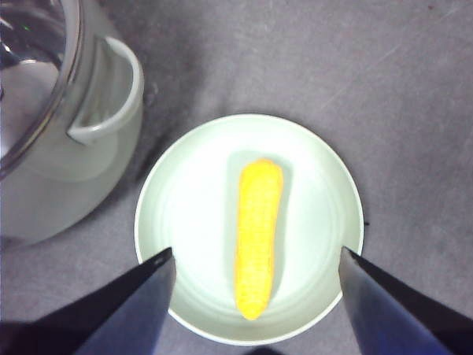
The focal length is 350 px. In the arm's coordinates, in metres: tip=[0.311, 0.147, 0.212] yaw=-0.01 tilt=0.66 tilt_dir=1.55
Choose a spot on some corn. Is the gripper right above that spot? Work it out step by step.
Corn: at (261, 180)
Going straight down, the gripper lands at: (253, 275)
Gap right in the image ~ 0.005 m
Gap up in the image ~ 0.079 m
Image right, in the arm's axes = (cos(yaw), sin(yaw)) = (cos(-0.01), sin(-0.01)) = (1.000, -0.010)
Image up, in the arm's axes = (-sin(yaw), cos(yaw)) = (0.010, 1.000)
Move = gap right * image right + gap up * image up = 0.005 * (1.000, -0.010) + 0.079 * (0.010, 1.000) = (0.006, 0.079) m
Target = tip + move = (0.311, 0.147) + (0.006, 0.079) = (0.317, 0.226) m
Length of the move = sqrt(0.006**2 + 0.079**2) = 0.079 m
Lined up (within 0.02 m)? 0.079 >= 0.02, so no
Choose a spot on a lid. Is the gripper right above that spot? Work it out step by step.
Lid: at (39, 29)
Going straight down, the gripper lands at: (253, 275)
Gap right in the image ~ -0.202 m
Gap up in the image ~ 0.217 m
Image right, in the arm's axes = (cos(yaw), sin(yaw)) = (cos(-0.01), sin(-0.01)) = (1.000, -0.010)
Image up, in the arm's axes = (-sin(yaw), cos(yaw)) = (0.010, 1.000)
Move = gap right * image right + gap up * image up = -0.202 * (1.000, -0.010) + 0.217 * (0.010, 1.000) = (-0.200, 0.219) m
Target = tip + move = (0.311, 0.147) + (-0.200, 0.219) = (0.111, 0.366) m
Length of the move = sqrt((-0.200)**2 + 0.219**2) = 0.297 m
Lined up (within 0.02 m)? 0.297 >= 0.02, so no
